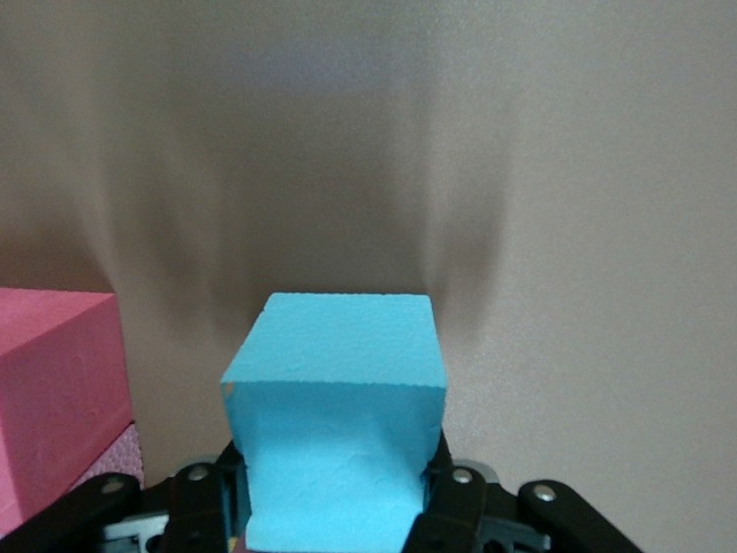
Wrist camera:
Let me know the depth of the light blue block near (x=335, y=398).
4.5 in.
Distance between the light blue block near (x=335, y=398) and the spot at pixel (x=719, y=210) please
5.9 in.
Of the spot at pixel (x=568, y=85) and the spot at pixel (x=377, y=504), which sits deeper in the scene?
The spot at pixel (x=568, y=85).
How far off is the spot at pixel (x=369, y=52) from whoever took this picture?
5.8 in.
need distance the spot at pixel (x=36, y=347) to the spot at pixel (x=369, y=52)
5.6 in.
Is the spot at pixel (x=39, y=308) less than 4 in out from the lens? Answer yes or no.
No.
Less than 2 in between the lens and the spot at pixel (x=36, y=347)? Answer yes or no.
No.
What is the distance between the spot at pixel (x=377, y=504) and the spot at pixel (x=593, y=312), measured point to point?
4.2 in.
